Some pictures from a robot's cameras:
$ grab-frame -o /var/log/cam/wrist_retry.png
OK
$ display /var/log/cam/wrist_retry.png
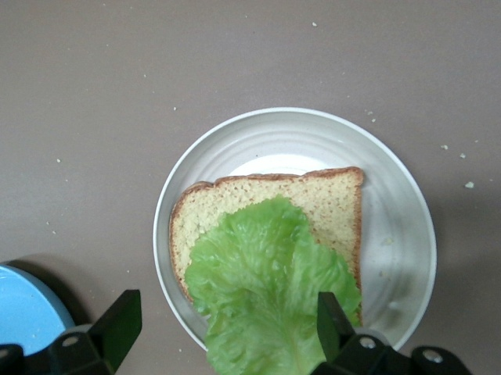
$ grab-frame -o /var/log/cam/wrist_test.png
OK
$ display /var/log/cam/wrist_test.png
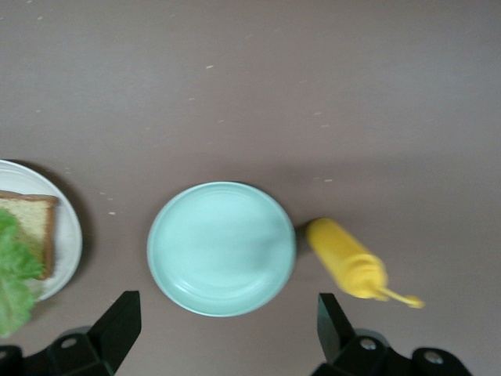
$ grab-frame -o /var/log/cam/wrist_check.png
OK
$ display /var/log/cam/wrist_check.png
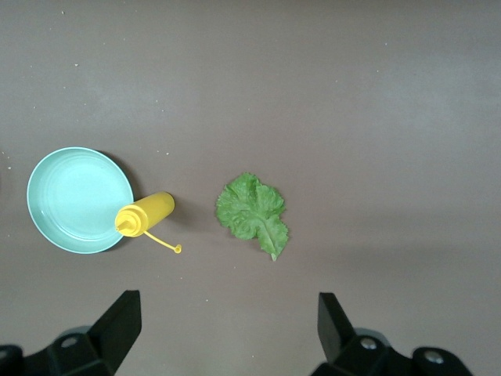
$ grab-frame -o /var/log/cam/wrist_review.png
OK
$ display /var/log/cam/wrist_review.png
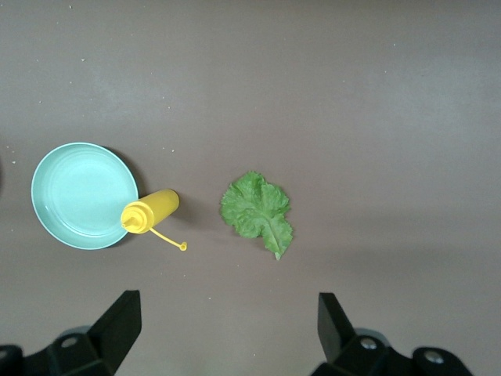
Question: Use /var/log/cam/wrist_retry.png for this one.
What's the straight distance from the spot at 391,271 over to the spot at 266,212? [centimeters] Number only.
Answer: 10.1

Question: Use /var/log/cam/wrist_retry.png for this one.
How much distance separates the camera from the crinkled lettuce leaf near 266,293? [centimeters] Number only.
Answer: 17.0

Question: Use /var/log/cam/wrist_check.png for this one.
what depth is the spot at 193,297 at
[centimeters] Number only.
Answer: 59.5

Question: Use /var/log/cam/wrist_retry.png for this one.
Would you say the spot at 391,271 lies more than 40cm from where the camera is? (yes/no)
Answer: no

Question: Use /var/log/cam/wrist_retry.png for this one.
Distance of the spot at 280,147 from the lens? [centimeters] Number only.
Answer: 22.6

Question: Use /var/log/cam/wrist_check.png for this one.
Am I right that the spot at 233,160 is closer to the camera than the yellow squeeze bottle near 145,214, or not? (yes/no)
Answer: no

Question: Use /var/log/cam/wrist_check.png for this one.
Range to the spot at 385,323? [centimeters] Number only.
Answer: 58.7

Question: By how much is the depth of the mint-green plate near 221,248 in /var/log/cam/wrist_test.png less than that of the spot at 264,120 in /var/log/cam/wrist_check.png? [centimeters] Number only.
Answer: 10.1

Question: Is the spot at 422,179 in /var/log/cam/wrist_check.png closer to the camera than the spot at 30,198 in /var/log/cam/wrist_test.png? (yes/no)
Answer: no

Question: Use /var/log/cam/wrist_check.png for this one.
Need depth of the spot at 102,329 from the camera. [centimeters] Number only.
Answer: 11.4

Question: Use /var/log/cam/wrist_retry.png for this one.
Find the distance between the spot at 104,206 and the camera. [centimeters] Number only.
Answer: 28.6

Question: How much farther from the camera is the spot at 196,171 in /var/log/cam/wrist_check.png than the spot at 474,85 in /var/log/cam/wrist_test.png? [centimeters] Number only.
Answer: 12.7

